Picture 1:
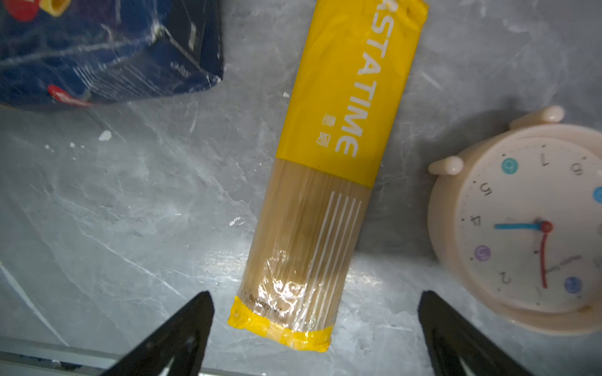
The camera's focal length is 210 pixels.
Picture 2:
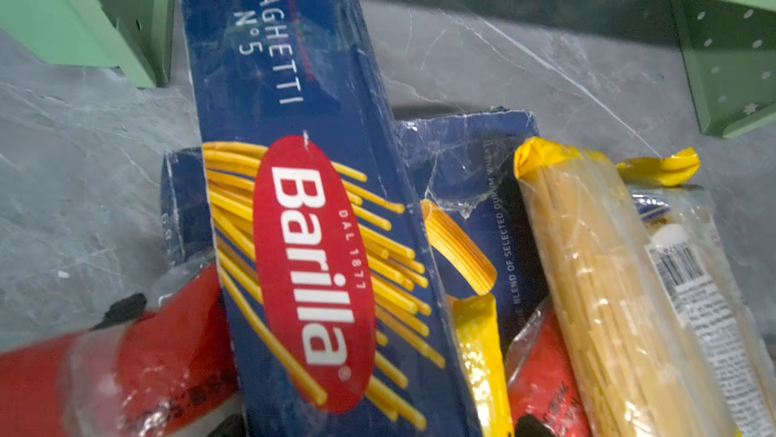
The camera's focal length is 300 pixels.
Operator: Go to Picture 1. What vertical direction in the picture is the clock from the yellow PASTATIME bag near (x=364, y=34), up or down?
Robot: down
